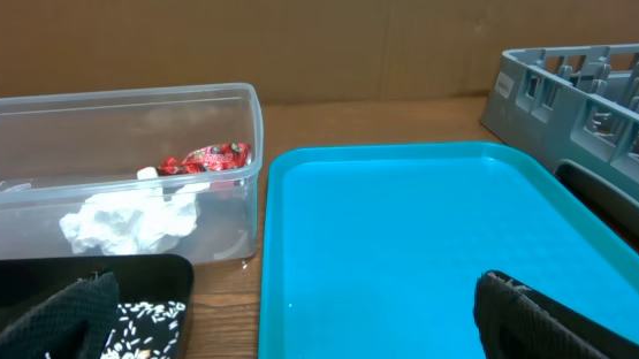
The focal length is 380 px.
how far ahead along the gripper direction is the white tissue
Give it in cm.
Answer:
about 15.7 cm
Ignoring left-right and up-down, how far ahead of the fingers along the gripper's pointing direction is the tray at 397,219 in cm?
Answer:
about 22.9 cm
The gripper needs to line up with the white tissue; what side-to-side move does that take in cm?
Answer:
left 12.6 cm
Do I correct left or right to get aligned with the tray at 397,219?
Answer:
right
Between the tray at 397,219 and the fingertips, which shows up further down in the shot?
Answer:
the fingertips
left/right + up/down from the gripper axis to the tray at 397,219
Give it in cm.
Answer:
right 9.7 cm and down 14.6 cm
